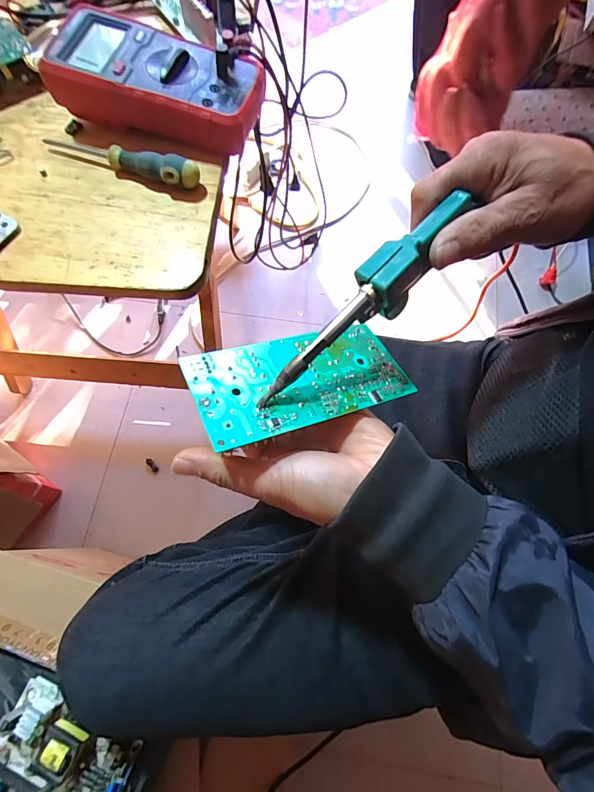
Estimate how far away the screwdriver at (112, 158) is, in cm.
35.6
